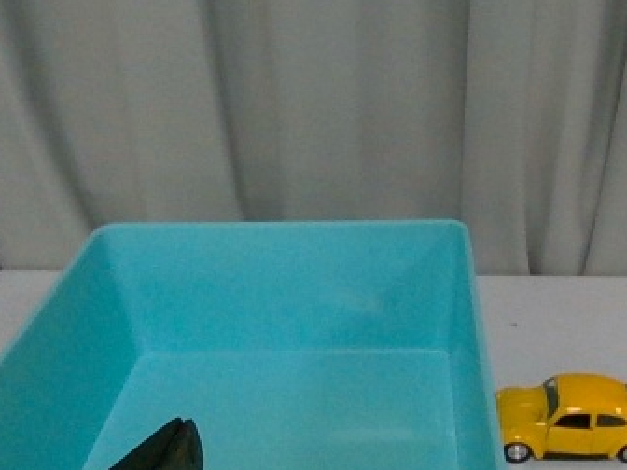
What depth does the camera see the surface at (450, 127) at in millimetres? Roughly 551 millimetres.
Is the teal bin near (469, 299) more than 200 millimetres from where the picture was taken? Yes.
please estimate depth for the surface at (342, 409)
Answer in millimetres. Roughly 474 millimetres.
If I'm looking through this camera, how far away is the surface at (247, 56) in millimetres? Roughly 542 millimetres.
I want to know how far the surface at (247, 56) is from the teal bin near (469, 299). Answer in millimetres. Roughly 248 millimetres.
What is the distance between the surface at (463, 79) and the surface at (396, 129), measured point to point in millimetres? Roughly 61 millimetres.
